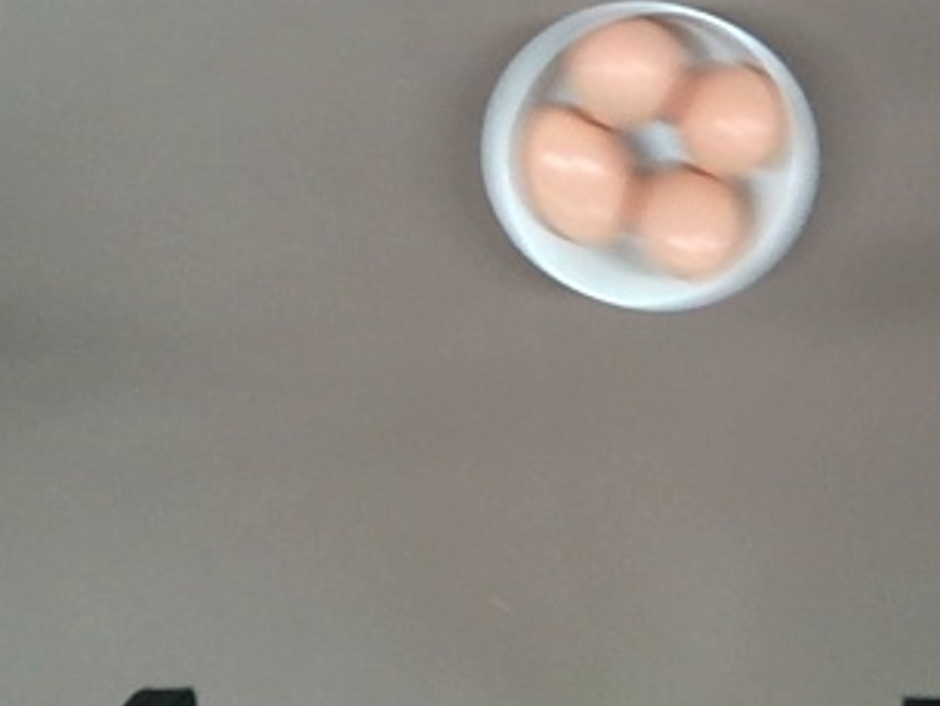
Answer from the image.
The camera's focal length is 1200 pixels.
### Check whether the brown egg at 574,158 measures more than 6.8 centimetres from side to side. (yes/no)
No.

